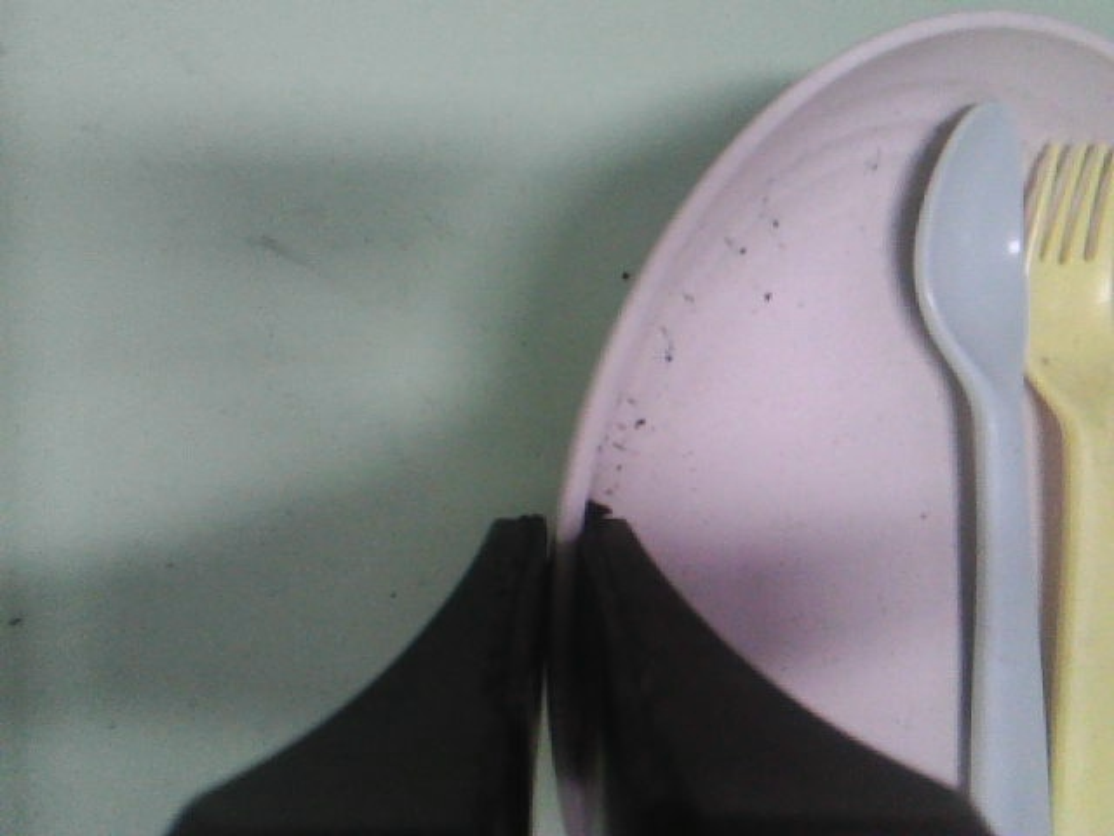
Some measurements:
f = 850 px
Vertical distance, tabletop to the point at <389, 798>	0.10 m
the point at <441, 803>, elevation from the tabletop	0.11 m
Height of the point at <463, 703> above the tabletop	0.09 m
